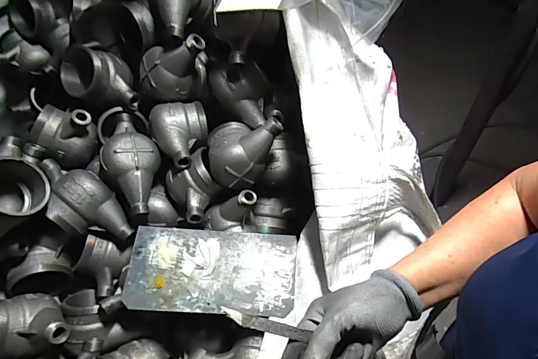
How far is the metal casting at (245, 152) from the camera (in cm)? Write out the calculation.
Endpoints: (212, 131), (282, 131)
Real span ≈ 10.8 cm
Span in pixels = 282 − 212 = 70 px
Focal length ≈ 370 px
Depth = focal length × real span / span in pixels = 370 × 10.8 / 70 = 57.1 cm
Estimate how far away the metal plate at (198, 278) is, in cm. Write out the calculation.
Endpoints: (128, 267), (294, 277)
Real span ≈ 24.5 cm
Span in pixels = √((294 − 128)² + (277 − 267)²) = 166 px
Depth = focal length × real span / span in pixels = 370 × 24.5 / 166 = 54.6 cm
